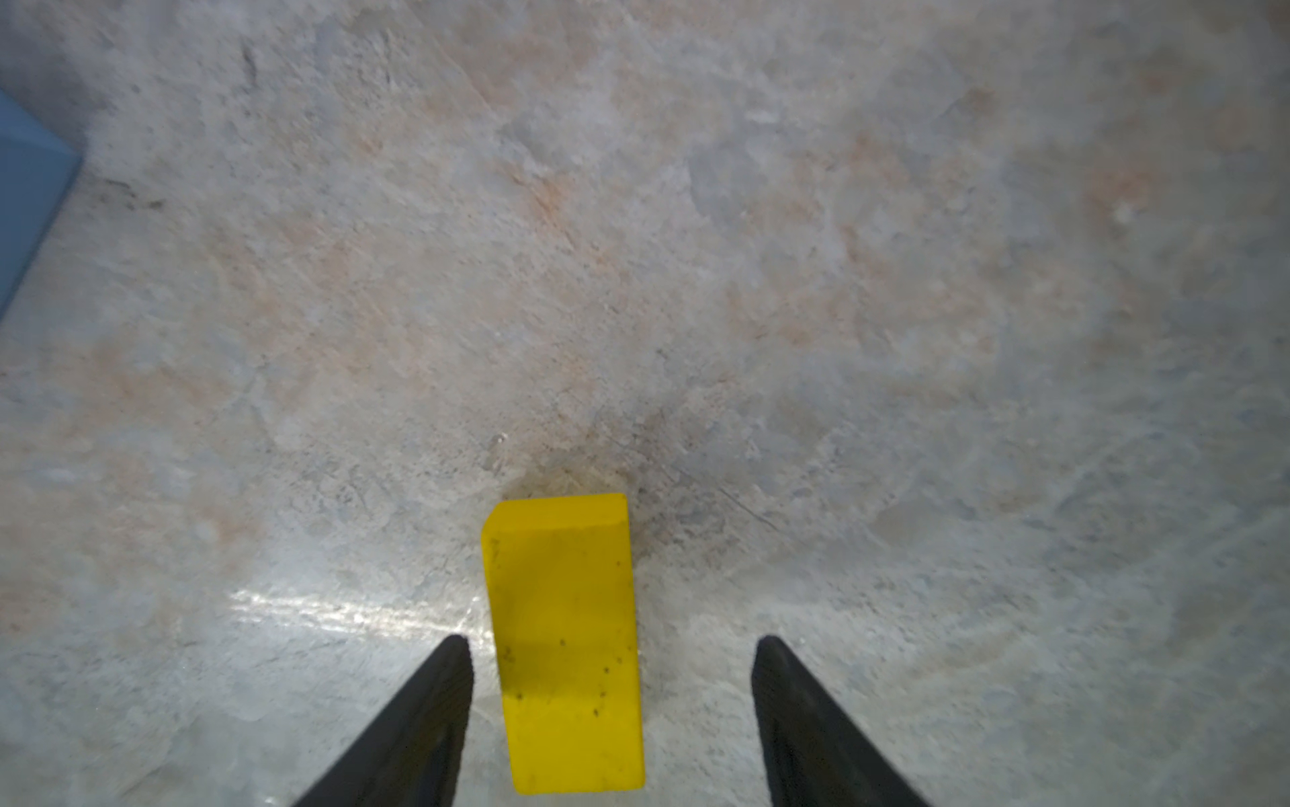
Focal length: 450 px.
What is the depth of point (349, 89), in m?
0.092
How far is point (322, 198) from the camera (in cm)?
9.6
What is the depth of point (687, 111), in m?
0.093
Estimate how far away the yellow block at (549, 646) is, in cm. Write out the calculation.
Actual span ~ 3.0 cm
Edge pixels: (497, 650), (636, 640)
Apparent span = sqrt((636 - 497)**2 + (650 - 640)**2) = 139 px
Depth = focal length * actual span / apparent span = 450 * 3.0 / 139 = 9.7 cm
